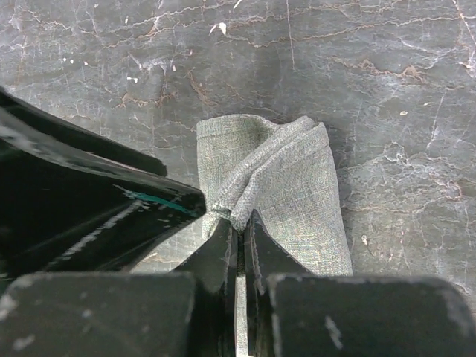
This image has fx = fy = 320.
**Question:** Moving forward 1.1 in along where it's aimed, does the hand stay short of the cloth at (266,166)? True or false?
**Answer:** false

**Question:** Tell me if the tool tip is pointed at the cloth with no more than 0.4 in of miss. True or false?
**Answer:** false

